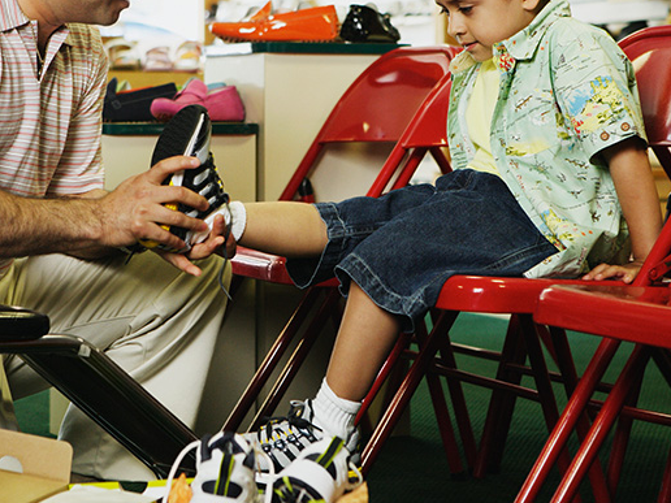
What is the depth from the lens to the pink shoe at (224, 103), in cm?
261.3
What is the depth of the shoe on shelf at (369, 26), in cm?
279.3
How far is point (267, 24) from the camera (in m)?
2.746
